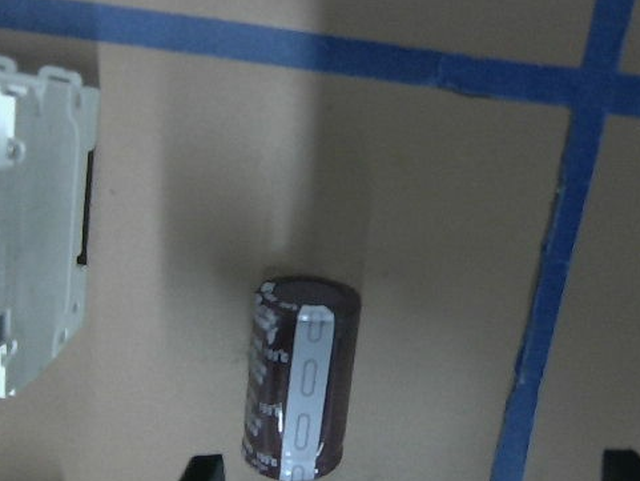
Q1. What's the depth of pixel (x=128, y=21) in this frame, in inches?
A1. approximately 6.7 in

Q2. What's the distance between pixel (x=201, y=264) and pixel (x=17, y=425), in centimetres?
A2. approximately 8.6 cm

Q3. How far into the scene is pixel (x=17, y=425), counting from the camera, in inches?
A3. approximately 8.2 in

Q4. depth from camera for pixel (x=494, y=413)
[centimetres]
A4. approximately 19.3 cm

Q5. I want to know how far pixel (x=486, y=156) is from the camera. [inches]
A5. approximately 6.7 in

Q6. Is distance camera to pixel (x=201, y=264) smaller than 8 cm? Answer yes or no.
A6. no

